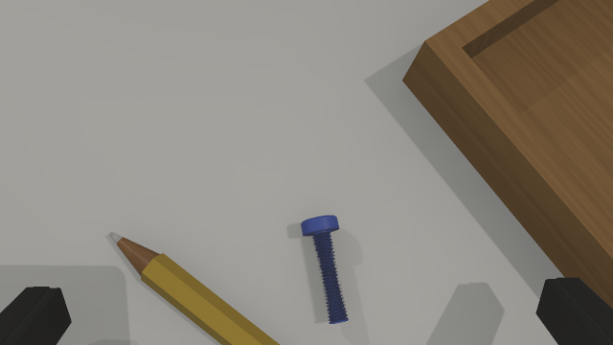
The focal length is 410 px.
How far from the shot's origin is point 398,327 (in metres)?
0.10

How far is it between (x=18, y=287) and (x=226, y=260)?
51 millimetres

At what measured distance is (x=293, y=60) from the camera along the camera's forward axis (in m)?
0.12

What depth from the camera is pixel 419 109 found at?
0.12 meters

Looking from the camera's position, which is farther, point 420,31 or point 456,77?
point 420,31

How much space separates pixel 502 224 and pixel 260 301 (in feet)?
0.22

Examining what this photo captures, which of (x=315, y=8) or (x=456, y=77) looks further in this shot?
(x=315, y=8)

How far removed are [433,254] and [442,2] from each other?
3.15 inches

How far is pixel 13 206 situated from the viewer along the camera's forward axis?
0.348 ft

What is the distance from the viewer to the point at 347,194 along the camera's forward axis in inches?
4.40

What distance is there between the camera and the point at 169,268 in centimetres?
9.7

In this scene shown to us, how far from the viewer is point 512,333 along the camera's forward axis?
4.10 inches

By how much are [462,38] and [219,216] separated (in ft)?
0.25

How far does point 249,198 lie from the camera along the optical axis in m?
0.11

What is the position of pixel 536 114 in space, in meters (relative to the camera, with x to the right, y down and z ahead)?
(0.067, -0.017, 0.118)

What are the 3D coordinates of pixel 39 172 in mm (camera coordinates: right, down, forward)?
(-71, 0, 109)

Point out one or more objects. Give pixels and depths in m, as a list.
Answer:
- bolt (328, 265): 0.100 m
